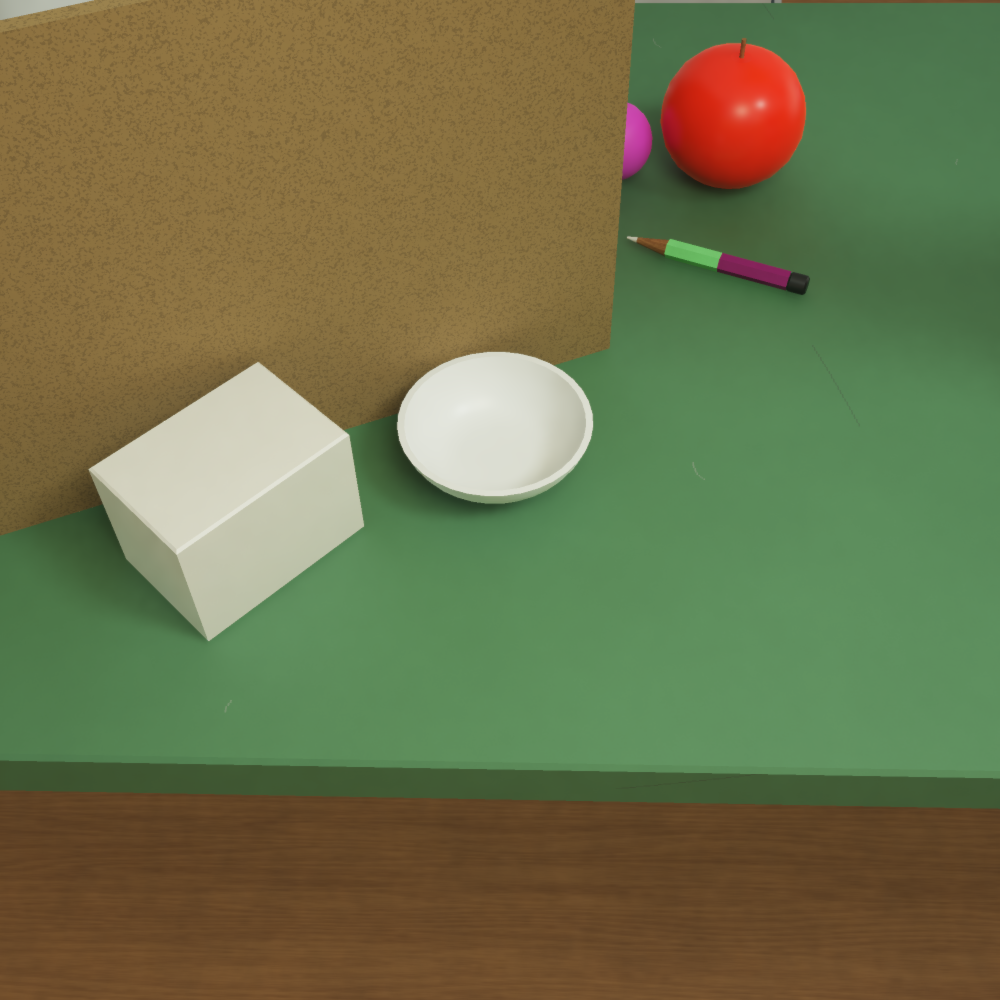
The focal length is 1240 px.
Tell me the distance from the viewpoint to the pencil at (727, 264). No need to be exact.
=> Estimated at 63 centimetres.
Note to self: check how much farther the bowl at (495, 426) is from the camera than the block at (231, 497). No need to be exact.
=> Close to 10 centimetres.
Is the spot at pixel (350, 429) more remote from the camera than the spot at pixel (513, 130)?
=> yes
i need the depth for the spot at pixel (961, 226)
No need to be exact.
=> It's 66 centimetres away.
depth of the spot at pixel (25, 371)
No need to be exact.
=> I'd estimate 48 centimetres.
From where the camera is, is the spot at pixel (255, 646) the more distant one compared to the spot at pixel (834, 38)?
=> no
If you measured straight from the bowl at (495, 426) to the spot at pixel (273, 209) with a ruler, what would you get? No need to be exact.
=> I'd say 15 centimetres.
